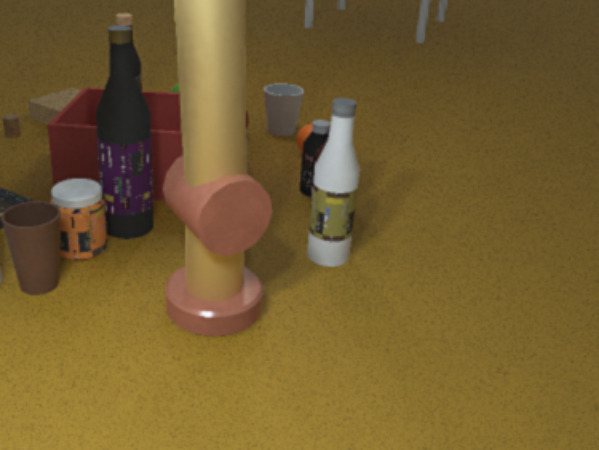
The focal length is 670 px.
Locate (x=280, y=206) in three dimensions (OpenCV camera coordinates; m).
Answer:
(-0.032, -0.031, 1.102)

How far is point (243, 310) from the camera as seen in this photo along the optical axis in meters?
0.792

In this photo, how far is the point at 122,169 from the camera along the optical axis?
0.920m

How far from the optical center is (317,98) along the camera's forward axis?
1.614 m

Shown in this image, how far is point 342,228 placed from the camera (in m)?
0.929

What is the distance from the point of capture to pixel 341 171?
2.909 feet

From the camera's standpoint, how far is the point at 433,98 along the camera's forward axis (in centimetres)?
167.0

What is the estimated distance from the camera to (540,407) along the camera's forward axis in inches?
29.25

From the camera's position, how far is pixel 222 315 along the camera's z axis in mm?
780

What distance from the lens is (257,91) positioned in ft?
5.348
